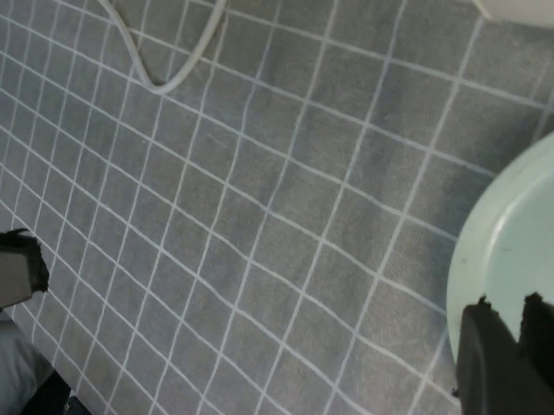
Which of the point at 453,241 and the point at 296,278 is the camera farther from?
The point at 296,278 is the more distant one.
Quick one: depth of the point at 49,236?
Its depth is about 58.0 centimeters.
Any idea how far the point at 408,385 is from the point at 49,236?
Looks like 43.0 centimeters.
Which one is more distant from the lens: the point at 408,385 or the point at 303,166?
The point at 303,166 is the farther one.
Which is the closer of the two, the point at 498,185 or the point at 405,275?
Should be the point at 498,185.
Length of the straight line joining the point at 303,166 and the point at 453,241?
Close to 11.6 centimeters.
